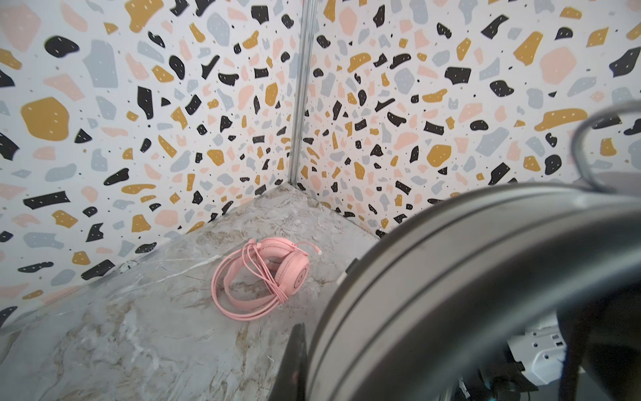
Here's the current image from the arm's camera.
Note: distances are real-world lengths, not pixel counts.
Going straight from pixel column 300, row 187 to pixel column 177, row 86 covers 580 millimetres.
Pixel column 361, row 265 is at a depth of 65 millimetres.
From the camera's viewpoint, the farther of pixel column 377, row 89 and pixel column 300, row 187 is pixel column 300, row 187.
Pixel column 312, row 227 appears at a camera distance of 771 millimetres.
Seen from the camera, pixel column 310, row 171 lies further off than pixel column 236, row 156 by about 223 millimetres.
